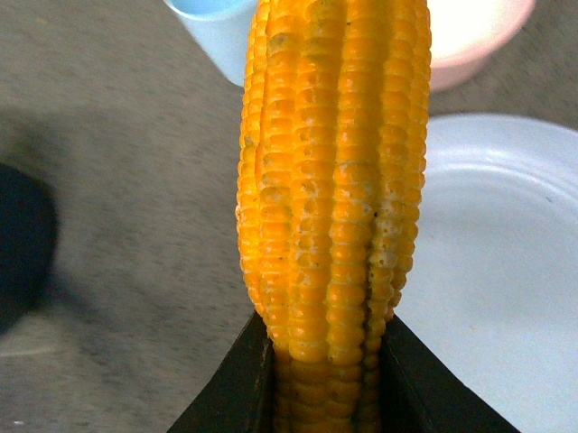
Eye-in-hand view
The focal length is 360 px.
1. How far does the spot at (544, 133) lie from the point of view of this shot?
20.1 cm
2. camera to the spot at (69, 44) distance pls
34.2 cm
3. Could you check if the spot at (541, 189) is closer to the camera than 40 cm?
Yes
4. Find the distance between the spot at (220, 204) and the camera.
25.9 cm
